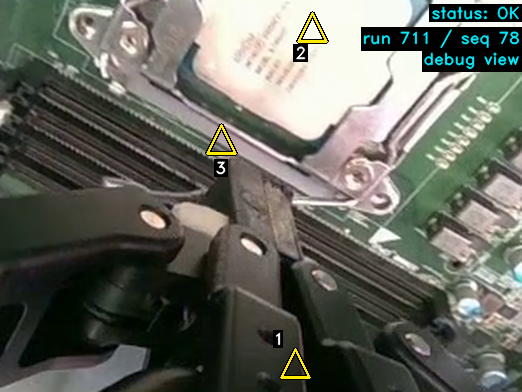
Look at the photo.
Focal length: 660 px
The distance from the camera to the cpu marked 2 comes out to 16cm.
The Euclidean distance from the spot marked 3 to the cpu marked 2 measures 4cm.
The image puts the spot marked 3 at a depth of 19cm.
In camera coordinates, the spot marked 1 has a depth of 9cm.
